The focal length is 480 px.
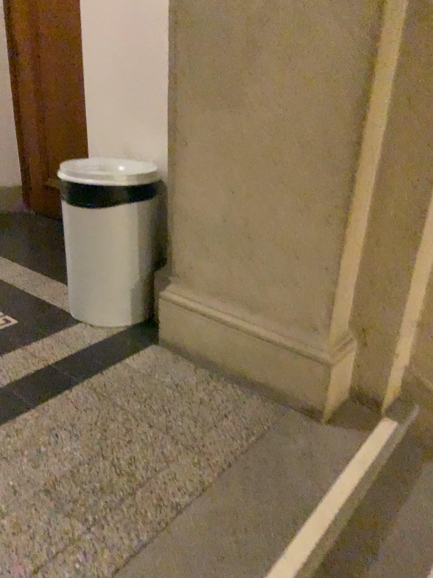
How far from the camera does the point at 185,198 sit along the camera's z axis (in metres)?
1.85

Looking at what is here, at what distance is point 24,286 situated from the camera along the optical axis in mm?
2717

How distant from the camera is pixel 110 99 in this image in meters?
2.43

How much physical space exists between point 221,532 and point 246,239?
0.95 metres

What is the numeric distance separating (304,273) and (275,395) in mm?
508

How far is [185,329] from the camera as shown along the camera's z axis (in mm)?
2020

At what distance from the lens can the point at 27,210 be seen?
4043mm

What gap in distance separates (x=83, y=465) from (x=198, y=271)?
830mm

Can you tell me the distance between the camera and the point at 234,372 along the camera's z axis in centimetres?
191

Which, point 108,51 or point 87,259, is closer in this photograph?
point 87,259

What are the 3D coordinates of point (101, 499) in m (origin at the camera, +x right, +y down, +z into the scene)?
(-0.33, 0.62, 1.37)

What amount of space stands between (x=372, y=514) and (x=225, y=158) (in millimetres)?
1297

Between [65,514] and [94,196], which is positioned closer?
[65,514]

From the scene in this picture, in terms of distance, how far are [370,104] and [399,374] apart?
946 millimetres

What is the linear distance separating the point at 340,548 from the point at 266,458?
1.09 feet

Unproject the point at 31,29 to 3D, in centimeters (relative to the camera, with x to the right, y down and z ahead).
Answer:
(-133, -183, 346)

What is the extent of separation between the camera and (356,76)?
1345 mm

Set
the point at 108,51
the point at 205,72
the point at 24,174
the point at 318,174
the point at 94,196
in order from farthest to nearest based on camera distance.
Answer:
1. the point at 24,174
2. the point at 108,51
3. the point at 94,196
4. the point at 205,72
5. the point at 318,174

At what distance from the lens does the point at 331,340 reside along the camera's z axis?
1.64 m

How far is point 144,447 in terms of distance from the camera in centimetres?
157

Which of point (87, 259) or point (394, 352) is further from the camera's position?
point (87, 259)

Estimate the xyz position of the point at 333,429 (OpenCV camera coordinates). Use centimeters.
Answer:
(42, 52, 171)

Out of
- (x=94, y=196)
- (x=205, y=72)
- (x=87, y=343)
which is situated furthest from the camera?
(x=87, y=343)
